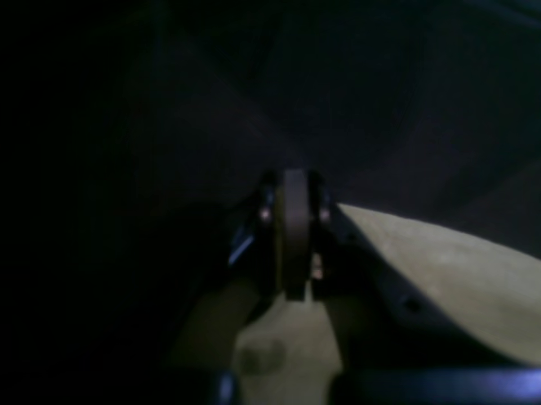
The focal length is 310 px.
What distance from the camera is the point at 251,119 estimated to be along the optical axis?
0.601 feet

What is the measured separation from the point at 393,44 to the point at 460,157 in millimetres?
88

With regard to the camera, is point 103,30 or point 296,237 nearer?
point 296,237

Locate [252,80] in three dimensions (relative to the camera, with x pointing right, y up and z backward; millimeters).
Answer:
(-11, 74, -186)

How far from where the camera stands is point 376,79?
196 millimetres

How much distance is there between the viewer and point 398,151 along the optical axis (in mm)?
192

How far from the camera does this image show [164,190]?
0.564ft

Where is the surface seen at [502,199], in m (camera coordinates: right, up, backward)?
(0.157, 0.002, -0.197)

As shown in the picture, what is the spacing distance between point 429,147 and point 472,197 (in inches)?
1.73

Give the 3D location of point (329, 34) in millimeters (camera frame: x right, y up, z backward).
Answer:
(38, 109, -196)

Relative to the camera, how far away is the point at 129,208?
16.9cm

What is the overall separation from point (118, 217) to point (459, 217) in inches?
8.06

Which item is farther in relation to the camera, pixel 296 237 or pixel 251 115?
pixel 251 115

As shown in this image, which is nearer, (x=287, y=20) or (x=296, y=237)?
(x=296, y=237)

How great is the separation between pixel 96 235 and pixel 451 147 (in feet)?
0.722

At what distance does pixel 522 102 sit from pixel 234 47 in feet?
0.671

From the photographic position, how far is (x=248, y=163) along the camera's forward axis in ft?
0.587

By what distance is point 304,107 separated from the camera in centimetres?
18.8

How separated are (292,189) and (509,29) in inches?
9.36

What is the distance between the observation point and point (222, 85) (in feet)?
0.603

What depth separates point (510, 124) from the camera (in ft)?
0.671
